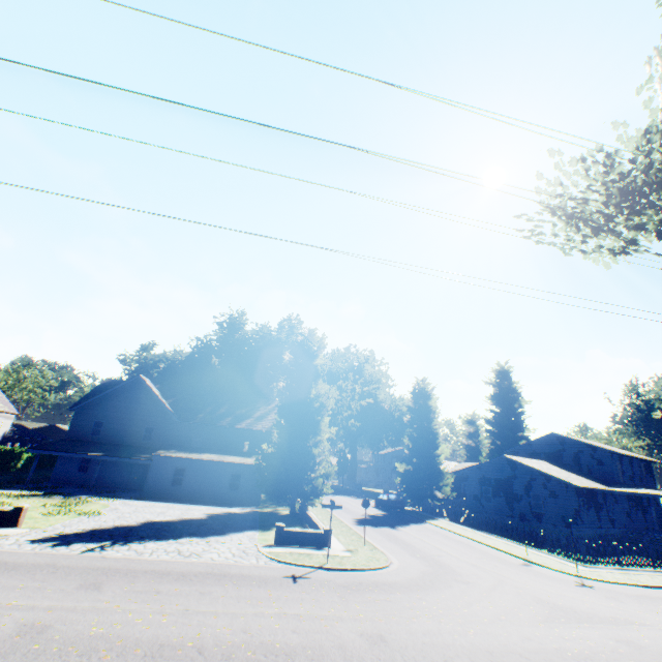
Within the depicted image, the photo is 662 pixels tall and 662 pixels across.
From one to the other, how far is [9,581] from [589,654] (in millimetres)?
16395

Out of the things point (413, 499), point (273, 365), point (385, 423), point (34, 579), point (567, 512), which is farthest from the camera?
point (385, 423)

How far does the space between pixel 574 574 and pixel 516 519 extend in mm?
16172

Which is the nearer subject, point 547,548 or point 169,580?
point 169,580

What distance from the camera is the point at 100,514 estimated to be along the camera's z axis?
64.7ft

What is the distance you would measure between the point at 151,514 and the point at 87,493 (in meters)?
10.1

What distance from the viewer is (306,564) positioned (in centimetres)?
1391

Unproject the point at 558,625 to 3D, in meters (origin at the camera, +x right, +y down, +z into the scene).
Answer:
(7.26, 9.40, 10.58)

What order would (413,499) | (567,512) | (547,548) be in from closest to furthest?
(547,548)
(567,512)
(413,499)

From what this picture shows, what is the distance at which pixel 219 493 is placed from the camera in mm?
30047

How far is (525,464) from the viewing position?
103 ft

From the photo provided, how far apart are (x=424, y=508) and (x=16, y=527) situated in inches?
1429

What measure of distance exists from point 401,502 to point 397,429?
3697cm

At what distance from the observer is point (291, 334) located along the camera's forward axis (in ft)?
180

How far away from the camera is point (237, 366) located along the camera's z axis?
166ft

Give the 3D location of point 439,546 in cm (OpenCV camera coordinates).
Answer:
(671, 1339, 2055)

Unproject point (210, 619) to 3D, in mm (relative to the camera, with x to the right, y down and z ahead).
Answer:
(-3171, 7581, 8711)

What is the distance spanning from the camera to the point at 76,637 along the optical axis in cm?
730

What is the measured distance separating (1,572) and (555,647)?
54.0 feet

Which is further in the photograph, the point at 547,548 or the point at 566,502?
the point at 566,502

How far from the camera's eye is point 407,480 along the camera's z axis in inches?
1537

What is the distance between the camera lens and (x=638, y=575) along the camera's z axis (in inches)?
704

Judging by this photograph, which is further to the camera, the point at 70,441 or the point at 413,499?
the point at 413,499
